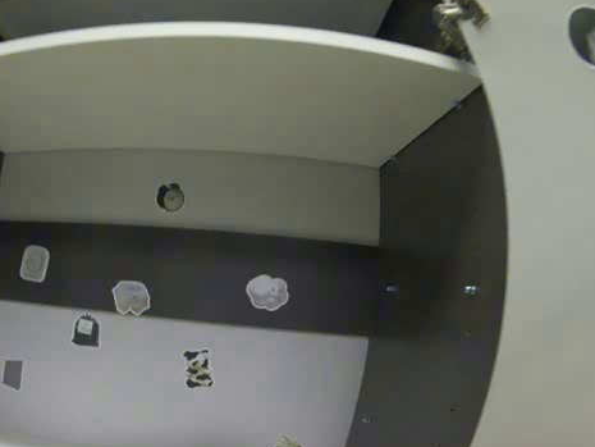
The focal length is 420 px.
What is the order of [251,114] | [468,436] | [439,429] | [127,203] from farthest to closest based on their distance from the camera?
[127,203]
[251,114]
[439,429]
[468,436]

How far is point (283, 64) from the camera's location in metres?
0.30

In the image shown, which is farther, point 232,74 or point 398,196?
point 398,196

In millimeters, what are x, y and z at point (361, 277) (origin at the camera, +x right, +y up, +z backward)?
(82, -71, -509)

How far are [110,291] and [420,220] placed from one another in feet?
1.21

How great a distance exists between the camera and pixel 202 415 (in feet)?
1.47

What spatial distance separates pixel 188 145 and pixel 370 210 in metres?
0.24

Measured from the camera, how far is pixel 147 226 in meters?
0.48

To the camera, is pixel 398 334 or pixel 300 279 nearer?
pixel 398 334

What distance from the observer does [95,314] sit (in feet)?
1.47

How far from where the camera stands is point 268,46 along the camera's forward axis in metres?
0.28

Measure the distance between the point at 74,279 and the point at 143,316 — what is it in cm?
10.6

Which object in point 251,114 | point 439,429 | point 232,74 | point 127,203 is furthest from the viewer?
point 127,203

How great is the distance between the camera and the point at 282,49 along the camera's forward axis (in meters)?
0.28

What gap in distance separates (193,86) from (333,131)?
0.514 feet

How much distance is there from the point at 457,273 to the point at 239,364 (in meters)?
0.29

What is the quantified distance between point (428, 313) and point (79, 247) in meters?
0.41

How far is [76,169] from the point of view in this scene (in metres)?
0.48

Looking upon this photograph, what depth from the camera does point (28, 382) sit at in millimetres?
412

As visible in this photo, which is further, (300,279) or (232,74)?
(300,279)

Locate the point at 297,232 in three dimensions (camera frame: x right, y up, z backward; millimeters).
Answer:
(0, -12, -508)

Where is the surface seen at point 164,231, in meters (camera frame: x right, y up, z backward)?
(-0.162, -0.009, -0.483)

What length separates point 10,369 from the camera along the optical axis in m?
0.41
